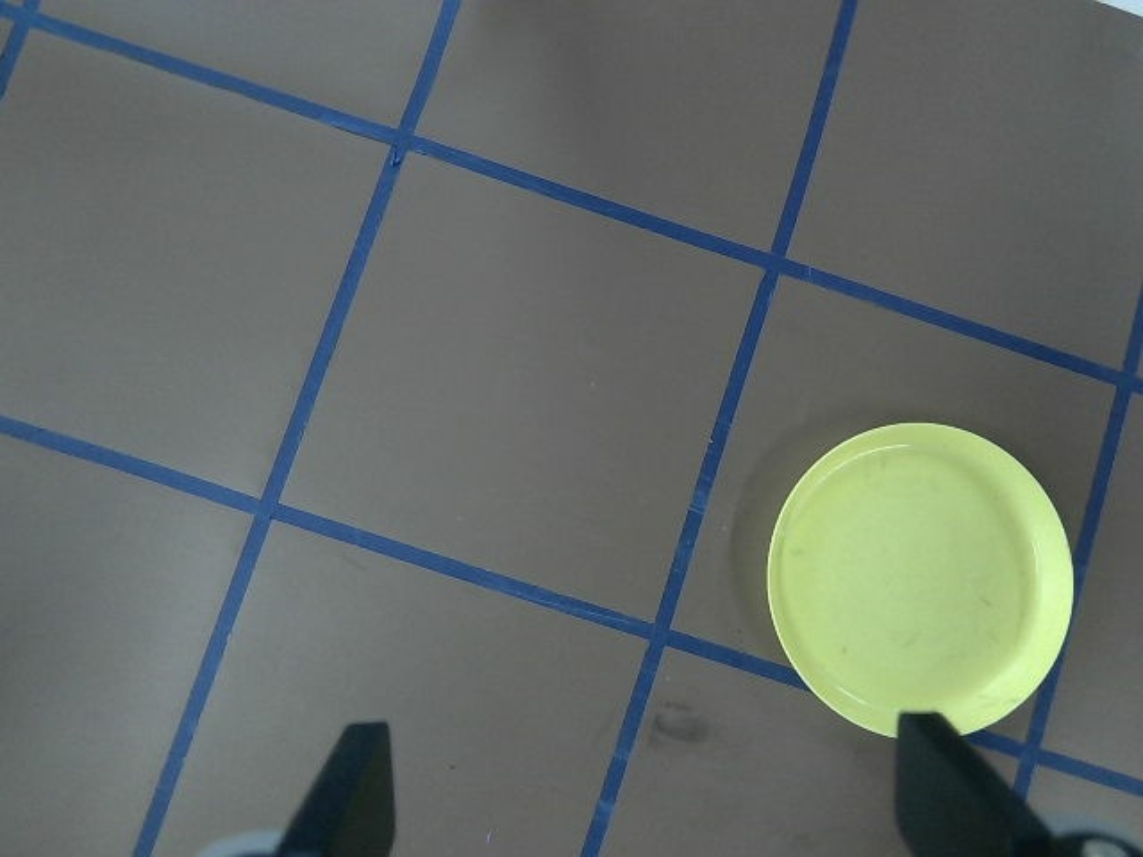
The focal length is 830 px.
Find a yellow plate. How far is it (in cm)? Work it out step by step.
Location: (922, 575)
Opposite edges: (767, 580), (1072, 580)
Size in pixels = 1072 − 767 = 305 px
Actual size ≈ 18.4 cm
Depth = focal length × actual size ÷ size in pixels = 830 × 18.4 ÷ 305 = 50.1 cm
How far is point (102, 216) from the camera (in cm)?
49.3
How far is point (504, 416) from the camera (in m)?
0.50
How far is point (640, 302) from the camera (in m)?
0.51
